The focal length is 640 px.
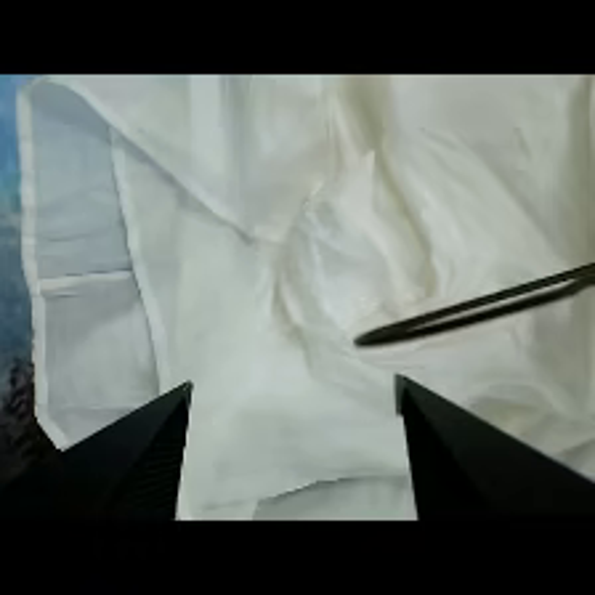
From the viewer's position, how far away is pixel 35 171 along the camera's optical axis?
355 millimetres

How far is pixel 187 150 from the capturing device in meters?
0.364

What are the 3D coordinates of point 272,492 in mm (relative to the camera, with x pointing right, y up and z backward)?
(-3, -110, -380)

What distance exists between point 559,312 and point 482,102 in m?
0.141

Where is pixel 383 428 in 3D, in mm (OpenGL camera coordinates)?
(63, -72, -381)

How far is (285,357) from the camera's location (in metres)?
0.372

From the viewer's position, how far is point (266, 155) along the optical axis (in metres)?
0.380

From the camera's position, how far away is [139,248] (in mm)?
365

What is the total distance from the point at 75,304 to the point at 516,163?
279 millimetres

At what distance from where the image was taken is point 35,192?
355mm

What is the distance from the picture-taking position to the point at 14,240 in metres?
0.356

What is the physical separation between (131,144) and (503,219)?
0.734 ft

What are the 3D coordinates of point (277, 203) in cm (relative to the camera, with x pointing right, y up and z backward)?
(0.0, 6.3, -38.2)

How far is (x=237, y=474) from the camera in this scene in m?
0.375

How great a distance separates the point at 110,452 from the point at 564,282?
1.220 feet

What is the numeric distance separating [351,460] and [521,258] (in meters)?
0.159

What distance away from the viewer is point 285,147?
382 mm

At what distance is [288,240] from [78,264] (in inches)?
4.79
